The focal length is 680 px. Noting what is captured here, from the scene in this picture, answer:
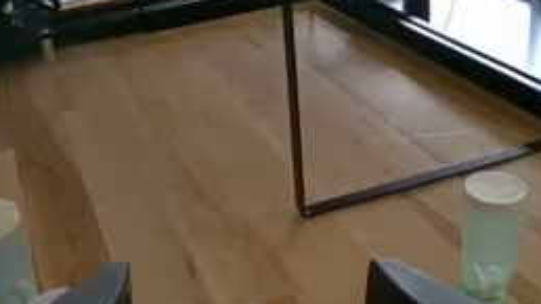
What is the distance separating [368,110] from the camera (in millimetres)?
536

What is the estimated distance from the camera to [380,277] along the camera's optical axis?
0.333 ft

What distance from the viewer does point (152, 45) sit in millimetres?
699

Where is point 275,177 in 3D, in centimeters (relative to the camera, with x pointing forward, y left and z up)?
(45.8, -0.2, -1.7)

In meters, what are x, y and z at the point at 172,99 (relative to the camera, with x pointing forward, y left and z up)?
(0.579, 0.085, 0.045)

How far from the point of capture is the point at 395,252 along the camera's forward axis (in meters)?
0.38

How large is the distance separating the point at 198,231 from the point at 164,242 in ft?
0.07

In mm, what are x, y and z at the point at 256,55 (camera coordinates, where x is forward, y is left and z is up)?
(657, 15, 92)

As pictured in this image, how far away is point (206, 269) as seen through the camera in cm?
37.5

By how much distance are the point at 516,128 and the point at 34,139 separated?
361 mm

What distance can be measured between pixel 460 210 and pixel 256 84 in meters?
0.24

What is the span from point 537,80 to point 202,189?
26.4 cm

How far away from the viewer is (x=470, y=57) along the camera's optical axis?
0.57 m

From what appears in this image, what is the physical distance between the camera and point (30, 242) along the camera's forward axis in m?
0.40

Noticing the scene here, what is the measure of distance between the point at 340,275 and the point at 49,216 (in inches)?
7.55

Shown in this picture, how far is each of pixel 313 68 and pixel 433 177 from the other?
8.08 inches

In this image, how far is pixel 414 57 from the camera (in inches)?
24.52

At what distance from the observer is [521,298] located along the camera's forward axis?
0.34 meters
